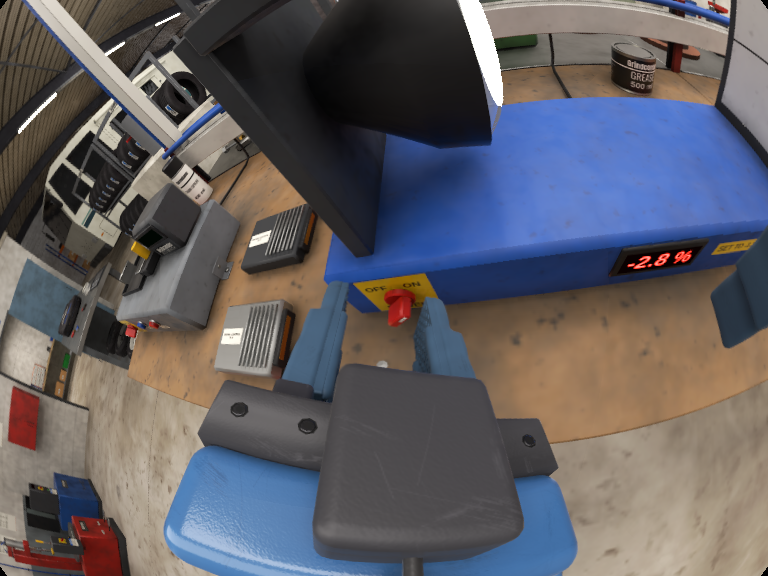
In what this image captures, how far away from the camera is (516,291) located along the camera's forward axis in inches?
10.37

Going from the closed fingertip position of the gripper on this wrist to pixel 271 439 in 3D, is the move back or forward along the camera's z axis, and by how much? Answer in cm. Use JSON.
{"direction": "back", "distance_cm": 10.2}

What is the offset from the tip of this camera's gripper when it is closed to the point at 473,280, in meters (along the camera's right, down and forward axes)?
(0.082, -0.019, 0.093)

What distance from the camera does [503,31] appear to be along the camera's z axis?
37.7 centimetres

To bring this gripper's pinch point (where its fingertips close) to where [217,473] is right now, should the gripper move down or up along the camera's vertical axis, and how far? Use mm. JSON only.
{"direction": "down", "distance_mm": 26}

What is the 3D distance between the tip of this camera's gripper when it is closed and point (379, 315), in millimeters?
182

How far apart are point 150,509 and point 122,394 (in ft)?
5.139

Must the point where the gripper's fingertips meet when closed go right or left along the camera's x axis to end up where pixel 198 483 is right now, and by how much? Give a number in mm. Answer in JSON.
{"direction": "left", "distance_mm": 37}

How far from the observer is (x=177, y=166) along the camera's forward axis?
0.649 meters

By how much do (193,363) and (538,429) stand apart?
566 millimetres

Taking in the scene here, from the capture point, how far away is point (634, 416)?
0.177 m

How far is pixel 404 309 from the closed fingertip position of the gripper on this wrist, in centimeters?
10.6

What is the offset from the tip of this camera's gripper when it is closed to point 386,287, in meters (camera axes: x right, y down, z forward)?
(0.003, -0.013, 0.115)

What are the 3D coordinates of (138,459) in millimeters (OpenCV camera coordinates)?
(-2411, 1684, 1698)

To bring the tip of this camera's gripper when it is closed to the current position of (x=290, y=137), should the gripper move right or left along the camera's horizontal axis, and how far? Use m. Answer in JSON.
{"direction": "left", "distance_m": 0.059}

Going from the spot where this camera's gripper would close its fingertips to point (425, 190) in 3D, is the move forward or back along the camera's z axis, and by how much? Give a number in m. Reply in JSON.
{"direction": "forward", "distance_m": 0.118}

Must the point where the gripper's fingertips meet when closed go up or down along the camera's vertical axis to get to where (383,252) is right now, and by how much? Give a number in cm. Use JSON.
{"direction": "up", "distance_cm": 4.5}

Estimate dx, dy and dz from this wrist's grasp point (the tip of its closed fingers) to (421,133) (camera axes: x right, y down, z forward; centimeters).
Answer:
(2.6, -11.7, 1.6)

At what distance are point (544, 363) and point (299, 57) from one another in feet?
1.137

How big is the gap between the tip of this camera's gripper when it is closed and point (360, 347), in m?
0.183
